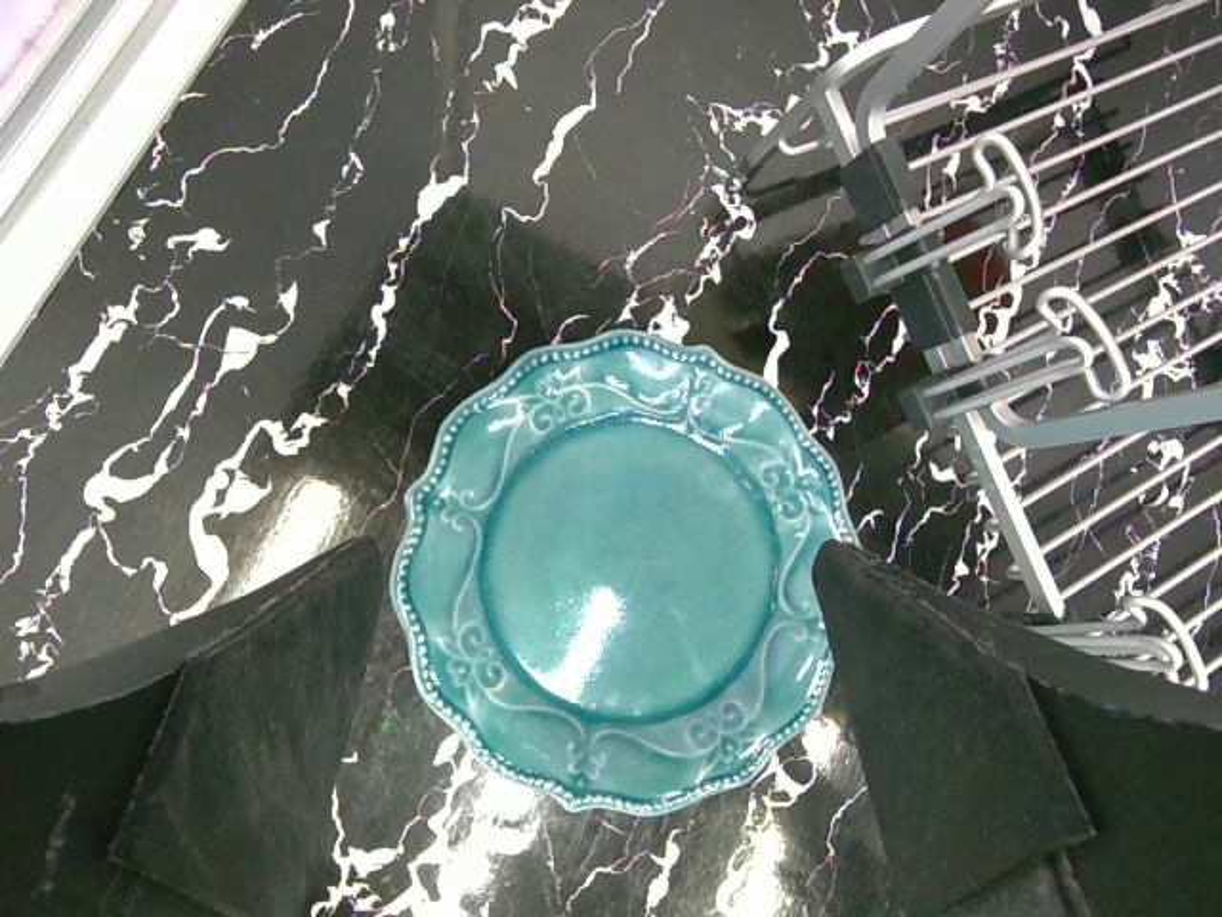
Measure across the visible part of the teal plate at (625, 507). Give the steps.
True size ~ 20.2 cm
Edge pixels: (576, 809), (665, 342)
Size in the image = sqrt((665 - 576)**2 + (809 - 342)**2) = 475 px
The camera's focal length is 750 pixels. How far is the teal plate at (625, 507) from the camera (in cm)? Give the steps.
Distance = focal length * true size / size in the image = 750 * 20.2 / 475 = 31.9 cm
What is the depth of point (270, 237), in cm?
31.9
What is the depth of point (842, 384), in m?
0.376
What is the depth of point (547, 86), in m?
0.353
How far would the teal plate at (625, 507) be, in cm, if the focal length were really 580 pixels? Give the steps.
Distance = focal length * true size / size in the image = 580 * 20.2 / 475 = 24.7 cm
